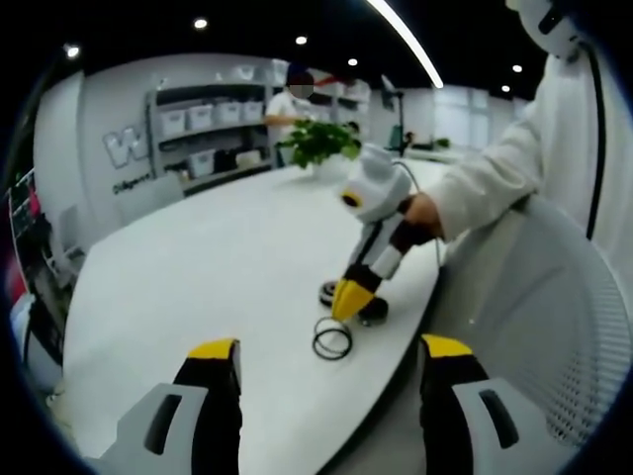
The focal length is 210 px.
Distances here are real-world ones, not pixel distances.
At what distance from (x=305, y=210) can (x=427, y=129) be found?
4.911 metres

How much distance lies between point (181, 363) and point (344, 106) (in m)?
4.361

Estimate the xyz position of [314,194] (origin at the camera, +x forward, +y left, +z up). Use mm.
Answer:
(769, 41, 182)

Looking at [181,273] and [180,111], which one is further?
[180,111]

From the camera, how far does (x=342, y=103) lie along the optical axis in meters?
3.407

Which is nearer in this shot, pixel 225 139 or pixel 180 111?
pixel 180 111

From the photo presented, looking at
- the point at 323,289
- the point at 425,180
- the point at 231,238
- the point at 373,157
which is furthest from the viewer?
the point at 425,180

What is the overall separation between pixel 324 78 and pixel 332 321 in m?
4.390

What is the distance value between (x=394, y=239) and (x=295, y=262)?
21.6 cm

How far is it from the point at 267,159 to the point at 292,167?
1205mm

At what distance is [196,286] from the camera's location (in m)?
0.322

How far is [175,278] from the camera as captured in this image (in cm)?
34.2

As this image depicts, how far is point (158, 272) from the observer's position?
35.8 centimetres

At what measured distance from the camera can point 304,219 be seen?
561 millimetres

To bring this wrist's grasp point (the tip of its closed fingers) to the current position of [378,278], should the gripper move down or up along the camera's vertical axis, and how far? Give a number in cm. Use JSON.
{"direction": "up", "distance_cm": 2.2}

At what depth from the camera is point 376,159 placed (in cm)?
20.6

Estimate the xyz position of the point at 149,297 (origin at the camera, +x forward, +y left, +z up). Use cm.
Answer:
(28.7, 33.3, -10.3)

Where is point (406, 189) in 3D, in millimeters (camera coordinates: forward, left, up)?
(218, -91, 60)

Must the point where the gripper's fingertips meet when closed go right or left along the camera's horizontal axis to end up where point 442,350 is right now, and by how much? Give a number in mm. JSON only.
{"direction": "right", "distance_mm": 55}

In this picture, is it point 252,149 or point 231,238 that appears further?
point 252,149

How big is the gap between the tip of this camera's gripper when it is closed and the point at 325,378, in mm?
107

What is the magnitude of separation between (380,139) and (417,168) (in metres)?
3.895

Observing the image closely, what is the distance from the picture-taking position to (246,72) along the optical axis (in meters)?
1.749

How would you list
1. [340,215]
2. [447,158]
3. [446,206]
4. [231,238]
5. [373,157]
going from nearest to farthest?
[373,157] < [446,206] < [231,238] < [340,215] < [447,158]

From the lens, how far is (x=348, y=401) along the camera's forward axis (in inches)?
6.31

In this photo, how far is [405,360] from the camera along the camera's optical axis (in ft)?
0.685

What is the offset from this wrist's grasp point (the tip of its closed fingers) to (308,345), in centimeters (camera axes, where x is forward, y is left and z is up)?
(10.8, 2.3, -6.1)
